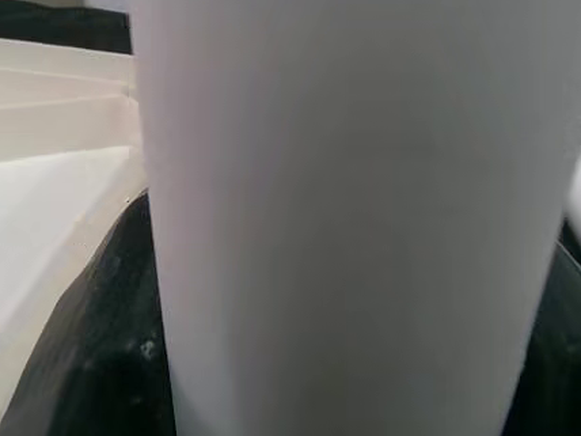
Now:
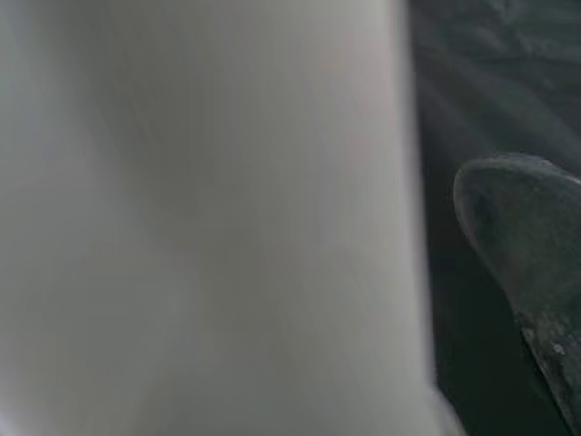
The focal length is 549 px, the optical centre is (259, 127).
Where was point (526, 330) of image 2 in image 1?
out of view
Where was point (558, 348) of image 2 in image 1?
out of view
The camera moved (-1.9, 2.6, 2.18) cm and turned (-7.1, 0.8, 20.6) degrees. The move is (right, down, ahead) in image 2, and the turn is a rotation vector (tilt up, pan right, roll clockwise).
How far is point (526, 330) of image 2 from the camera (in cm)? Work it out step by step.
Same point in image 1: out of view, so can't triangulate
Estimated depth ~ 6.8 cm
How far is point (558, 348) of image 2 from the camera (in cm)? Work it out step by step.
Same point in image 1: out of view, so can't triangulate
Estimated depth ~ 6.3 cm
